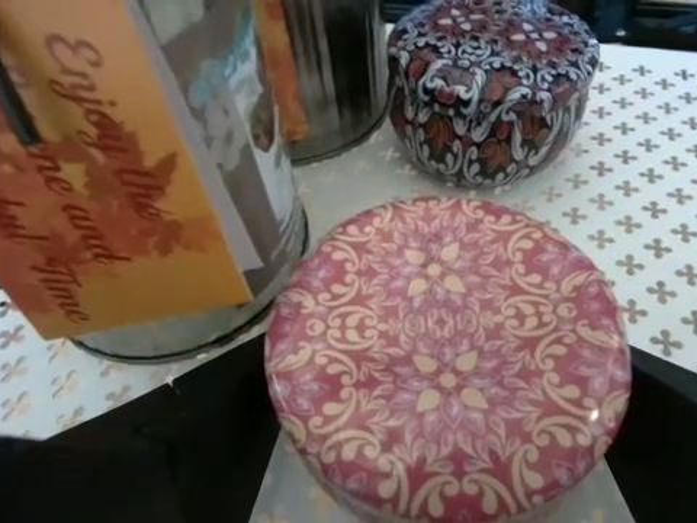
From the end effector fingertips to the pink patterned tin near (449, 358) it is 35 millimeters.
